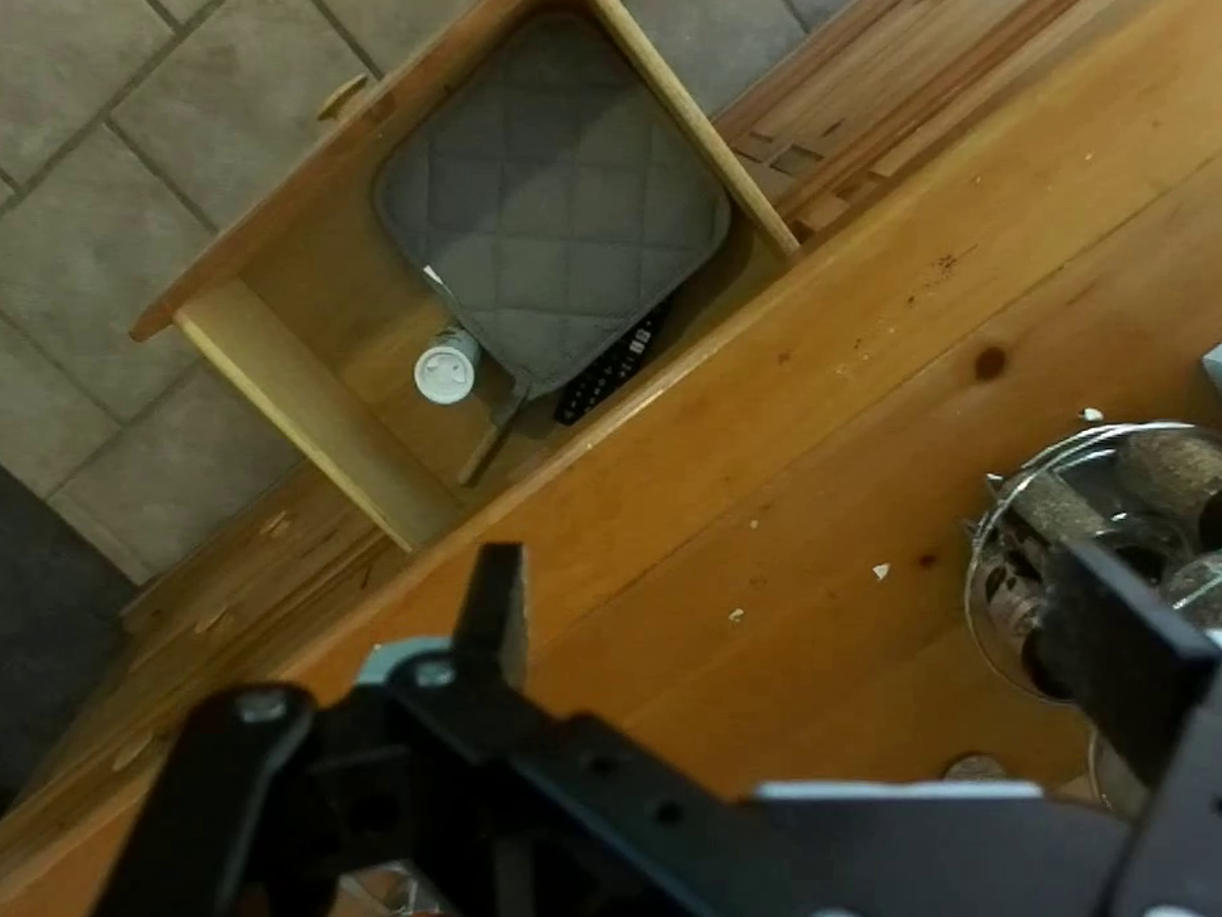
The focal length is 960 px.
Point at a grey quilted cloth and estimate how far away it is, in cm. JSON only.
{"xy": [552, 201], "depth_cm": 68.7}
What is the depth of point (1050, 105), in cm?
46.7
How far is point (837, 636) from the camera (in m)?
0.572
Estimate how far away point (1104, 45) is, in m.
0.459
